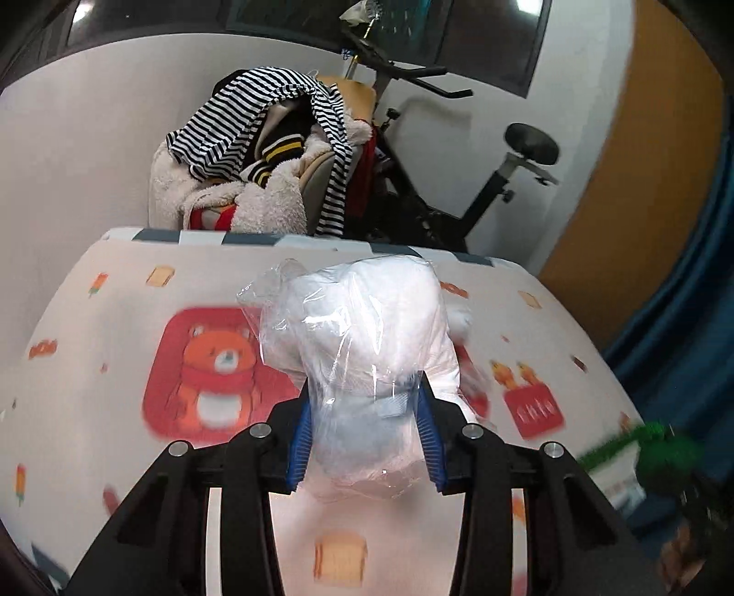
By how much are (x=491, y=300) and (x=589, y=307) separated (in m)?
0.36

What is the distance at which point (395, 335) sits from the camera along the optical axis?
0.12 meters

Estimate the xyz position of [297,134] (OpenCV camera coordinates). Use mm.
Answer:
(-166, -424, 595)

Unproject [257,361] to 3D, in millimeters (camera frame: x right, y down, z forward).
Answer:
(-113, 60, 279)

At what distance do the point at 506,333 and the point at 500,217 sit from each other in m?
0.88

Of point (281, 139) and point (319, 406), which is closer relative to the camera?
point (319, 406)

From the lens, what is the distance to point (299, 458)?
74mm

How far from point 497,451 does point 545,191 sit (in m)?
1.21

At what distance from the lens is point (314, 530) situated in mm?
169

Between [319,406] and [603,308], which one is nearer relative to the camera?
[319,406]

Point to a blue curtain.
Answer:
(688,298)

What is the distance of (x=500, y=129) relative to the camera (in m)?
0.90

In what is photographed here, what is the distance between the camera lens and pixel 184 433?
0.653 ft

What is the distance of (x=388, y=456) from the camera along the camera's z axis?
0.12 metres

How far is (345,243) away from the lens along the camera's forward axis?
19.91 inches

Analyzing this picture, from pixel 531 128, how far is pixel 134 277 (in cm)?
111.0

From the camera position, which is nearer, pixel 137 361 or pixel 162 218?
pixel 137 361

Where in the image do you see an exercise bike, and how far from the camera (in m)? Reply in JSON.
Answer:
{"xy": [485, 202], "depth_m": 0.870}

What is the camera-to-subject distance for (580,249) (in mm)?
508
